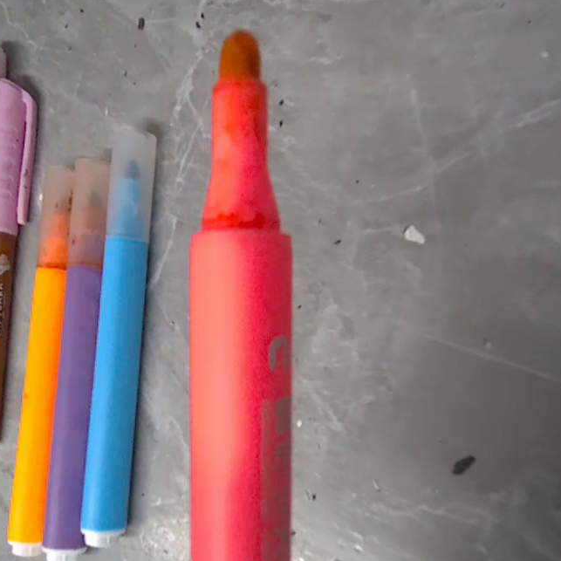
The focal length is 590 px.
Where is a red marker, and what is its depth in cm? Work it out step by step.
Pixel: (242, 387)
Edge pixels: (189, 460), (291, 460)
Apparent span = 291 − 189 = 102 px
Physical span ≈ 1.4 cm
Depth = focal length × physical span ÷ apparent span = 590 × 1.4 ÷ 102 = 8.1 cm
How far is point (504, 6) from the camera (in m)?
0.16
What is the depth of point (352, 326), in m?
0.17
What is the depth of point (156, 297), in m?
0.21
